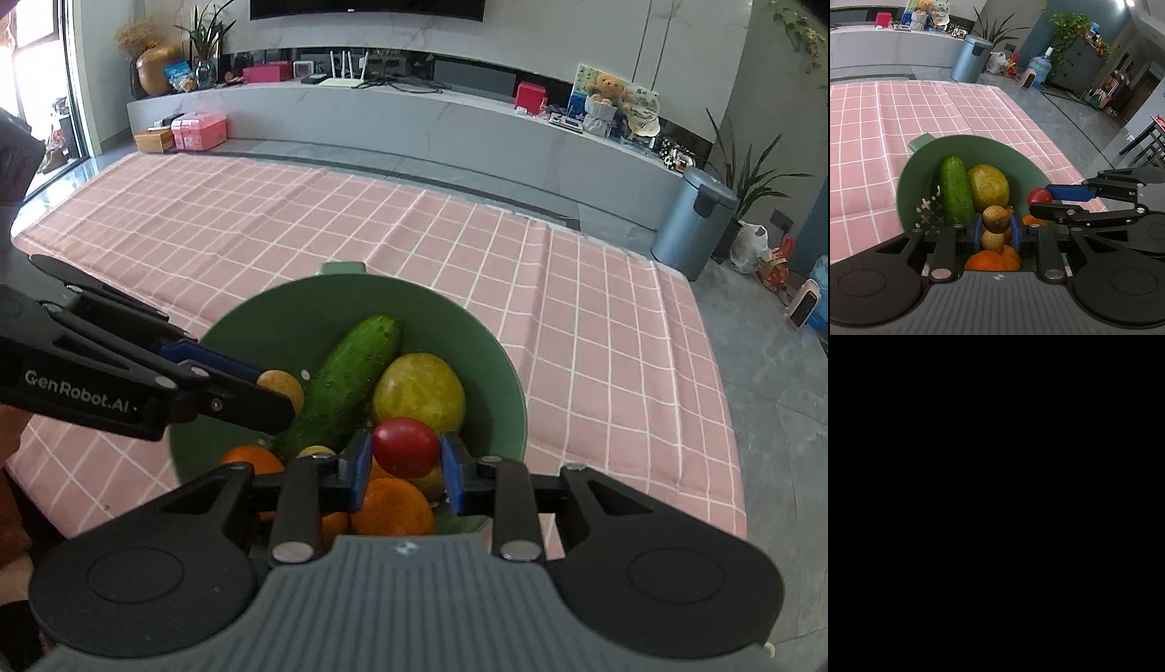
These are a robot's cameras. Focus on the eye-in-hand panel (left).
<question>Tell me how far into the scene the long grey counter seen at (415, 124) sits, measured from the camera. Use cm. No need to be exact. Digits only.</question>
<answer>149</answer>
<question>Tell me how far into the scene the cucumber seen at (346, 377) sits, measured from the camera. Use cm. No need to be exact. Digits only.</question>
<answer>24</answer>
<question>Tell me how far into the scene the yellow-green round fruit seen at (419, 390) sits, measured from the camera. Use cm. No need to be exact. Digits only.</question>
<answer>23</answer>
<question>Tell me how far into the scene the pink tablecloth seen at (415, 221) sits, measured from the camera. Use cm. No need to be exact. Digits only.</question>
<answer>47</answer>
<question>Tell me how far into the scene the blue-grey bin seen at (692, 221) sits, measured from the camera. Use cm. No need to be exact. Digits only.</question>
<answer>107</answer>
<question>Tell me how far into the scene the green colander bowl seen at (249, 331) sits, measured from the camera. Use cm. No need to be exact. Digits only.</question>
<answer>24</answer>
